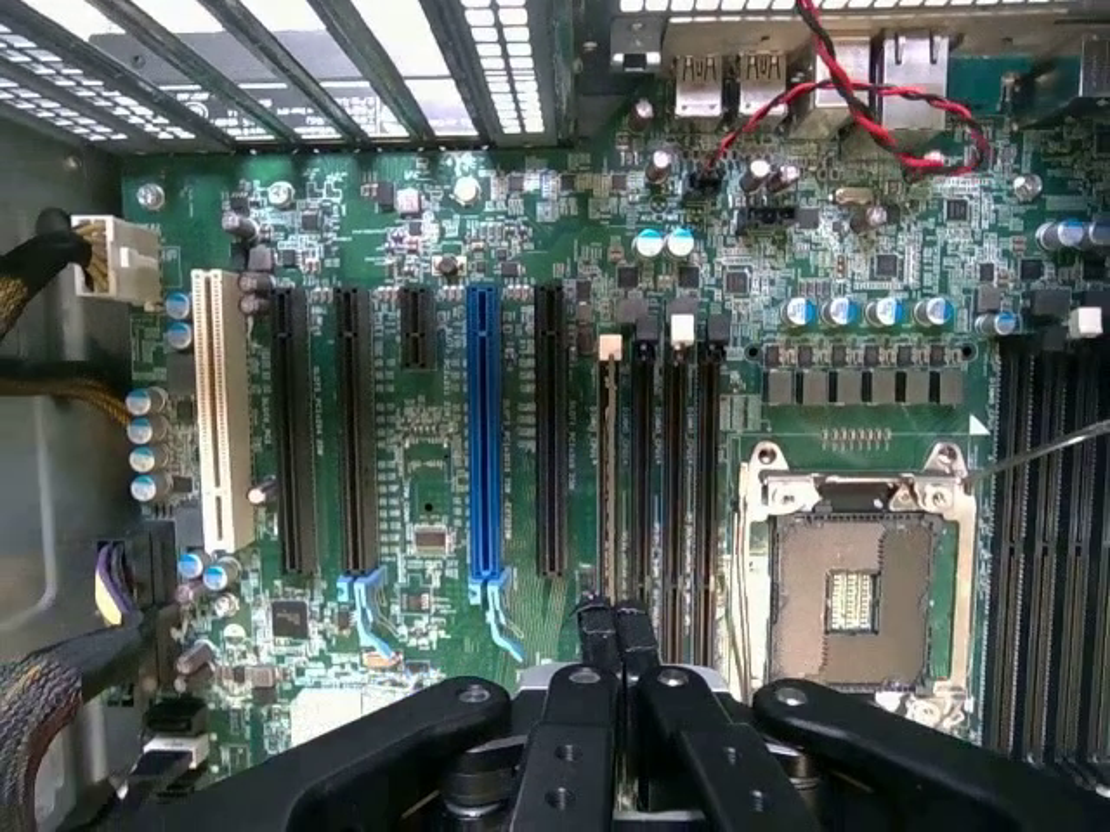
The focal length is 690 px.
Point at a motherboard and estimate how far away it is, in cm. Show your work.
Pixel: (460, 394)
Edges: (132, 438), (995, 399)
Span in the image = √((995 - 132)² + (438 - 399)²) = 864 px
Physical span ≈ 26.9 cm
Depth = focal length · physical span / span in the image = 690 · 26.9 / 864 = 21.5 cm
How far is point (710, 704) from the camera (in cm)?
10.0
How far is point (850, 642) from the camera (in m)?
0.216
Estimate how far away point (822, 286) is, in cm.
20.9
